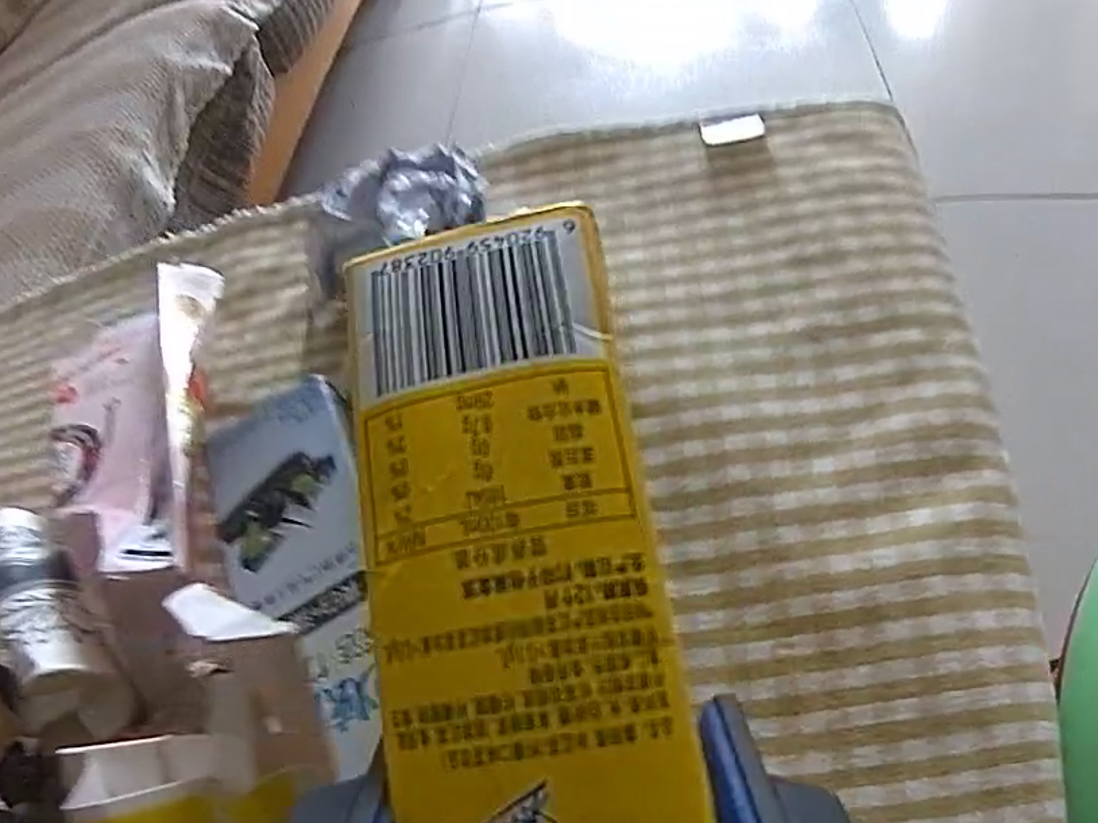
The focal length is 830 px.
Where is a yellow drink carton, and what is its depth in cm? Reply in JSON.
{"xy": [555, 822], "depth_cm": 8.7}
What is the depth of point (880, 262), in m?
0.249
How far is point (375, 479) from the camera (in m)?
0.102
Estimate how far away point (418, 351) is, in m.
0.106
